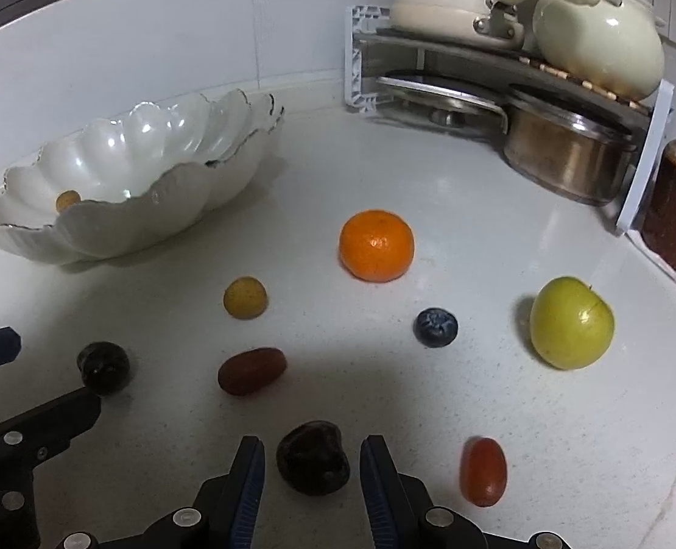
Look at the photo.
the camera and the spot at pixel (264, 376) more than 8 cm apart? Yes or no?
Yes.
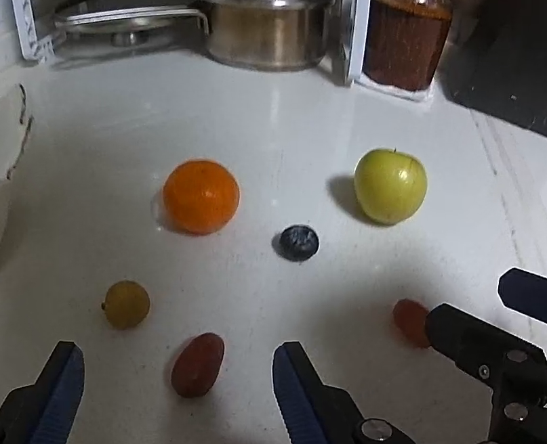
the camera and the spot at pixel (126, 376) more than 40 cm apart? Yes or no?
No.
